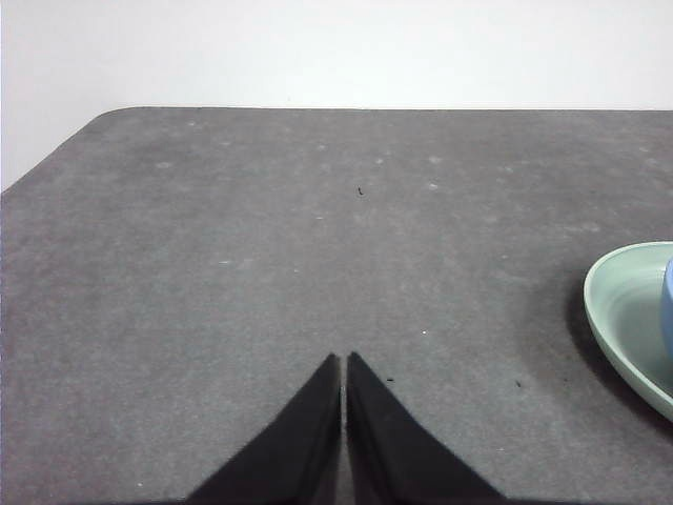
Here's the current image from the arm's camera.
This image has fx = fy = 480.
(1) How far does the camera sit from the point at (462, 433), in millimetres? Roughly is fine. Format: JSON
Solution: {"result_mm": 243}
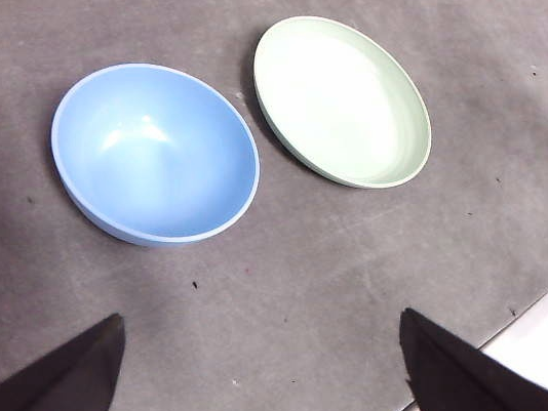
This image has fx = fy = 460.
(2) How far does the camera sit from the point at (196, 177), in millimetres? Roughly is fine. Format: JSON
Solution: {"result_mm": 361}
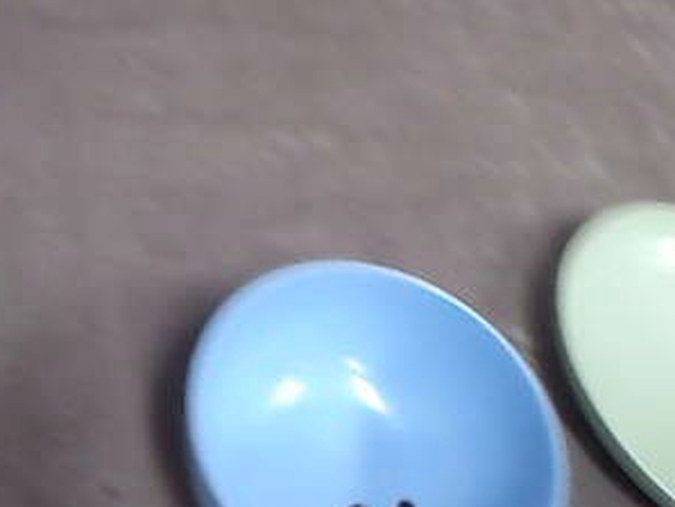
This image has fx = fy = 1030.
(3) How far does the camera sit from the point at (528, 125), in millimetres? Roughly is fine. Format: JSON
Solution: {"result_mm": 579}
